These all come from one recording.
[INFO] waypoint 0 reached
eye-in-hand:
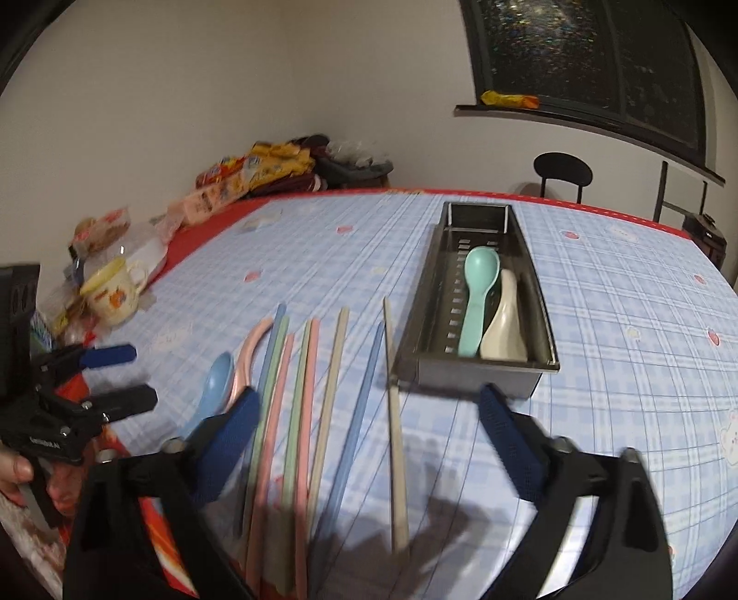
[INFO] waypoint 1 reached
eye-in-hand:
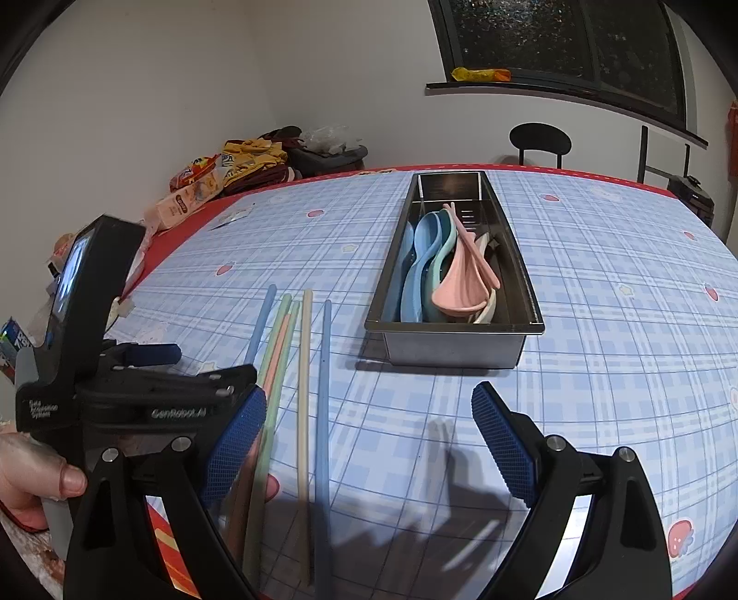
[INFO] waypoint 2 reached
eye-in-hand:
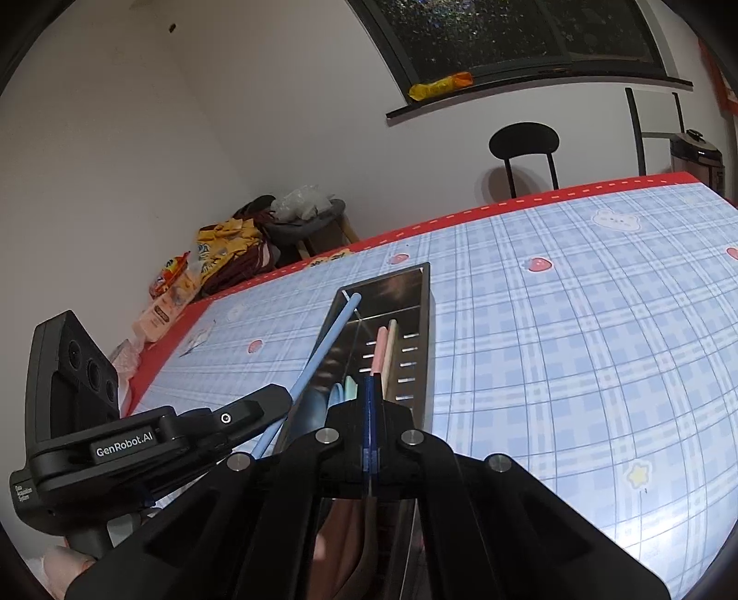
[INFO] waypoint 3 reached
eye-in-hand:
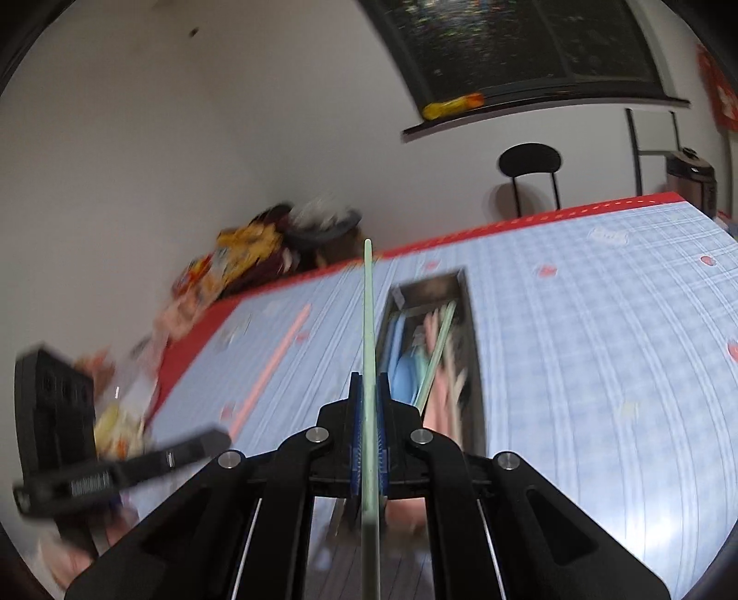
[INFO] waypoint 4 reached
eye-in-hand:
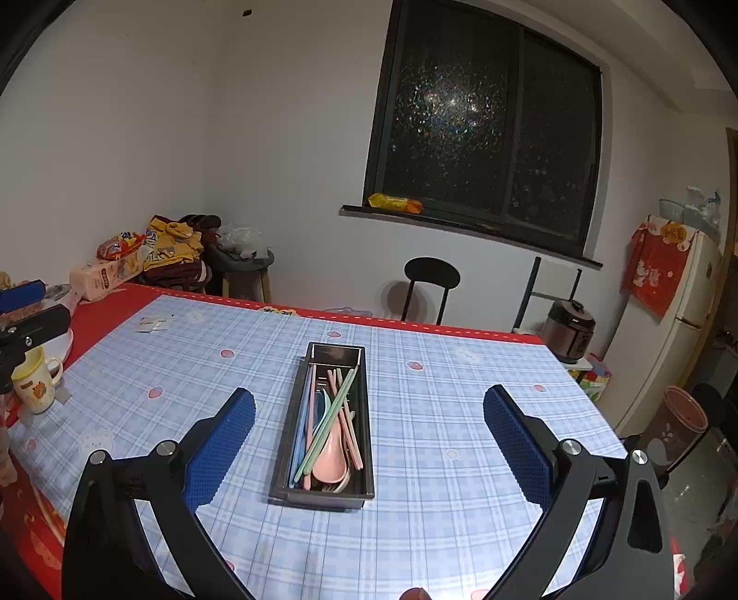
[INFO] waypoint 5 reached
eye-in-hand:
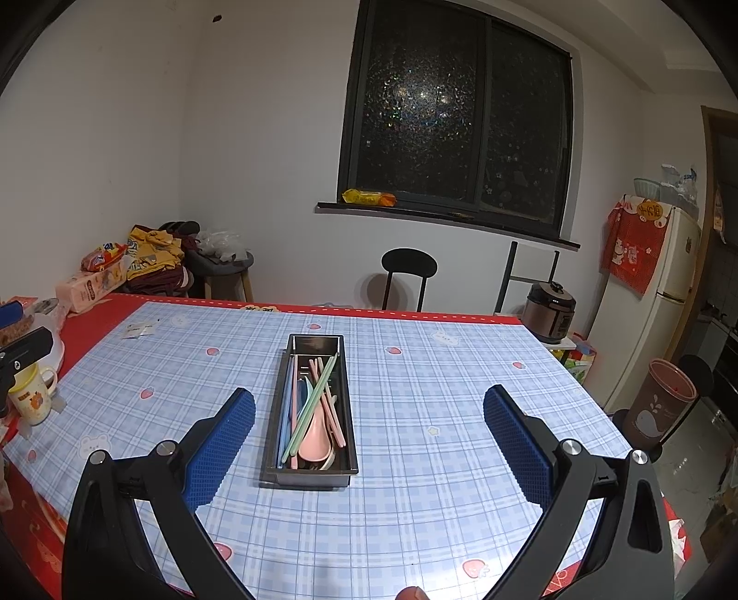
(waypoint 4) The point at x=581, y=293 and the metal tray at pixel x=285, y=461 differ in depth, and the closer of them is the metal tray at pixel x=285, y=461.
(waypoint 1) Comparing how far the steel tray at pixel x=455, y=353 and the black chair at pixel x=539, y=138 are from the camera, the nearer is the steel tray.
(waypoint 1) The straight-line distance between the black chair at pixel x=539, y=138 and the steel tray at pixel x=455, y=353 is 1.069 metres.
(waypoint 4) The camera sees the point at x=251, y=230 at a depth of 1.134 metres.
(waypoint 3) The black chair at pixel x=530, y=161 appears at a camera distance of 0.777 metres.
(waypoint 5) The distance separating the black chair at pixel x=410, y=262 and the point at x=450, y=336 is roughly 0.652 metres.
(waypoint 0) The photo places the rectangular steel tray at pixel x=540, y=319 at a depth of 0.171 metres.
